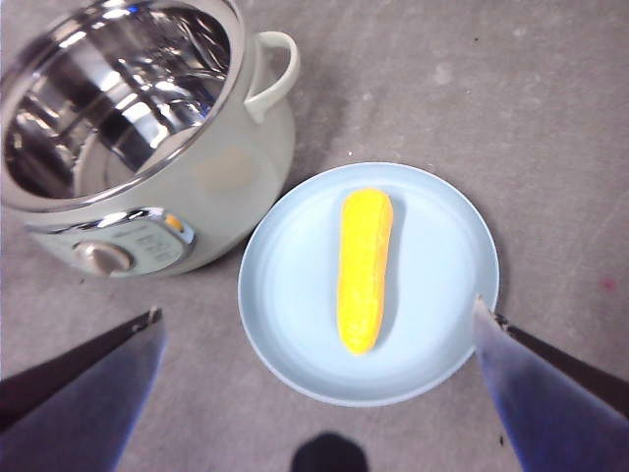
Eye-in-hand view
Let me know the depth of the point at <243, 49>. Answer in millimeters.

approx. 321 mm

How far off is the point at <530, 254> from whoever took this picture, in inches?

approx. 13.3 in

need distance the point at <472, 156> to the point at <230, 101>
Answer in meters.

approx. 0.214 m

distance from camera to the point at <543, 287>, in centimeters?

approx. 32.4 cm

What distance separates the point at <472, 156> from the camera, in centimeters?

approx. 39.2 cm

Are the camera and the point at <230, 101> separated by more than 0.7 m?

no

